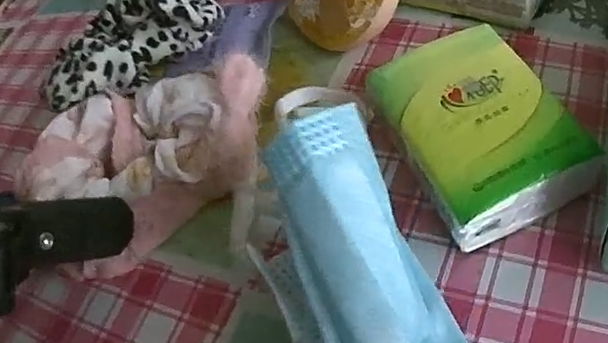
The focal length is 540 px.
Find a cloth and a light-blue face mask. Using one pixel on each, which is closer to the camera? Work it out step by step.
Cloth: pixel (162, 10), depth ≈ 15.8 cm
Light-blue face mask: pixel (349, 285), depth ≈ 11.4 cm
Compare the depths: 11.4 < 15.8
Closer: light-blue face mask
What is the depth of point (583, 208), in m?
0.153
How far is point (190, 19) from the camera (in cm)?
16.2
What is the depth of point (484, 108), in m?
0.147
